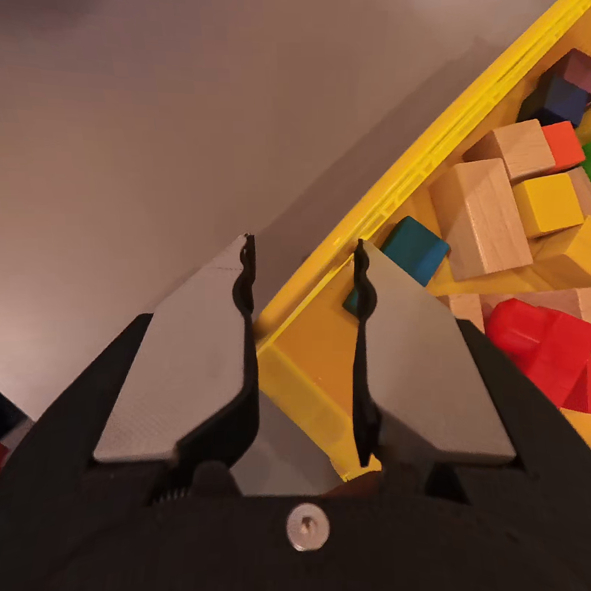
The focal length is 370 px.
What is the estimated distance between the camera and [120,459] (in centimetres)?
6.4

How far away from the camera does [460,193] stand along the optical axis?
187mm

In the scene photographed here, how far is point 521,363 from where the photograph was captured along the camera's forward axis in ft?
0.574

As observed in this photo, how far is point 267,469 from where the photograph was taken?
19.2 centimetres

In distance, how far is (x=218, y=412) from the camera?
0.070 m

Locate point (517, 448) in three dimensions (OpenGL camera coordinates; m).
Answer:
(0.039, -0.026, -0.065)

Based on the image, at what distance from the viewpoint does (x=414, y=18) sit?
23.1 cm

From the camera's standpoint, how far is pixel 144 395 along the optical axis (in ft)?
0.244

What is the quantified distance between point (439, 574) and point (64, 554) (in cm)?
4.9

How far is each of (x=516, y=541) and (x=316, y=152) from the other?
0.662ft

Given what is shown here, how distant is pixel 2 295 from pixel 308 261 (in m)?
0.162

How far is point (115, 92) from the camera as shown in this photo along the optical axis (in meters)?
0.200

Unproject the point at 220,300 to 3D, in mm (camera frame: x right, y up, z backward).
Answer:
(-20, -1, -99)

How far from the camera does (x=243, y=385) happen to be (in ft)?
0.247

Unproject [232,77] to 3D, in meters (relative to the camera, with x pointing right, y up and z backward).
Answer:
(-0.037, 0.129, -0.210)

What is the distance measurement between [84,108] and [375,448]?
0.729 ft

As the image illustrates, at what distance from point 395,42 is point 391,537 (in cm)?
27.0
